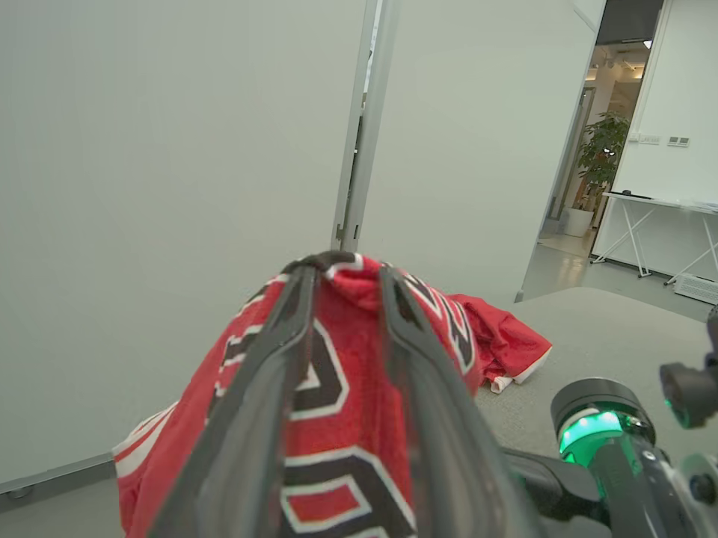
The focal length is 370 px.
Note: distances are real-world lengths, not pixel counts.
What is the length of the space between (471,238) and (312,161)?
642 millimetres

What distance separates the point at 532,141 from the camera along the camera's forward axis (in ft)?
4.007

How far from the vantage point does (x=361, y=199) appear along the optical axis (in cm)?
85.3

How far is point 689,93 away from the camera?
10.272ft

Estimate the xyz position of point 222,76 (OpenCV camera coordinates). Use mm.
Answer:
(-217, -308, 572)

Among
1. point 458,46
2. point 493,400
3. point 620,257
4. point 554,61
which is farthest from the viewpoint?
point 620,257

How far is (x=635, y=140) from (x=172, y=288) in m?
4.291

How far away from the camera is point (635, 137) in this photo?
138.24 inches

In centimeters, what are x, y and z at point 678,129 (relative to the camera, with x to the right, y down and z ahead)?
(275.6, -120.4, 322.2)

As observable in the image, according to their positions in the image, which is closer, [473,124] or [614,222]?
[473,124]

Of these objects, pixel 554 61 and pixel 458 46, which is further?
pixel 554 61

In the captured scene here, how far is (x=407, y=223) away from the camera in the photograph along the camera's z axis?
0.972 meters

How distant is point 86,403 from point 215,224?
398mm

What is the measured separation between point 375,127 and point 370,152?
53 mm

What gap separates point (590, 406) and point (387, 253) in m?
0.780

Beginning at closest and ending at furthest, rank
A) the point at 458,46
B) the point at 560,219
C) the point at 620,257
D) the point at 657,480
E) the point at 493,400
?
1. the point at 657,480
2. the point at 493,400
3. the point at 458,46
4. the point at 620,257
5. the point at 560,219

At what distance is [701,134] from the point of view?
120.78 inches

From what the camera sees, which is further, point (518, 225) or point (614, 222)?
point (614, 222)

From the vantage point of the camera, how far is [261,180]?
683mm

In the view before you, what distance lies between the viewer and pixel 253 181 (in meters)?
0.674

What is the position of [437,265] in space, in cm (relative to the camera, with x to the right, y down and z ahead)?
(23.4, -1.1, 111.4)

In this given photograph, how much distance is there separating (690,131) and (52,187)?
169.79 inches

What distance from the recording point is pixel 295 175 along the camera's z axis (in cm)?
72.5
